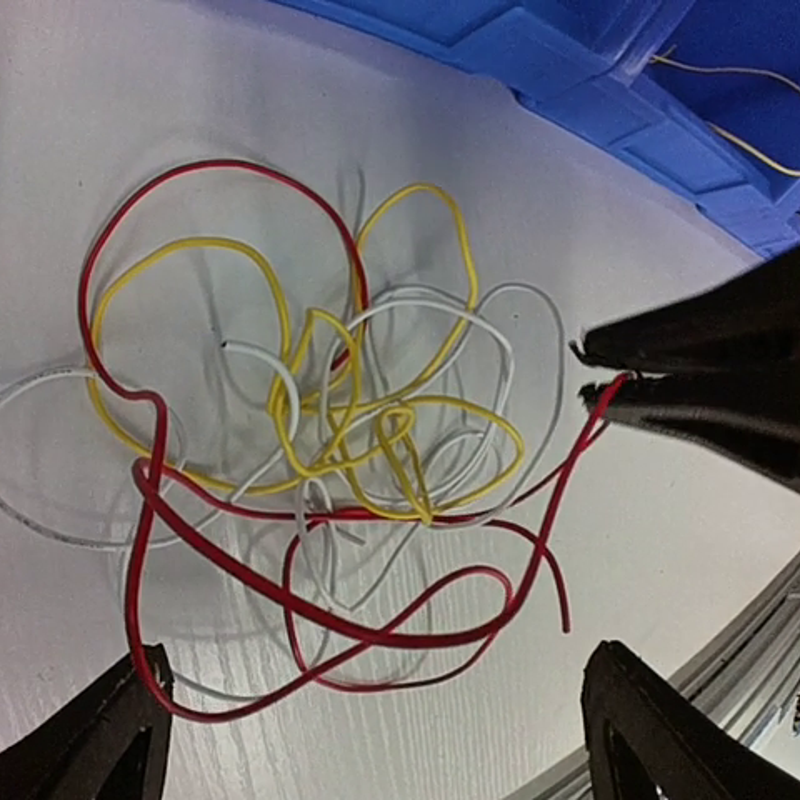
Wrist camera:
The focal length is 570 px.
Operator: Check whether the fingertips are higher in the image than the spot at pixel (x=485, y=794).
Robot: yes
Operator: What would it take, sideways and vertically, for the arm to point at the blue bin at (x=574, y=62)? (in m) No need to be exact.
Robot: right 0.06m, then up 0.12m
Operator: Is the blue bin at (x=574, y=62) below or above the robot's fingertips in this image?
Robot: above
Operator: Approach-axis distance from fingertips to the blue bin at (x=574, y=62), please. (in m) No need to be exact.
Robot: around 0.12m
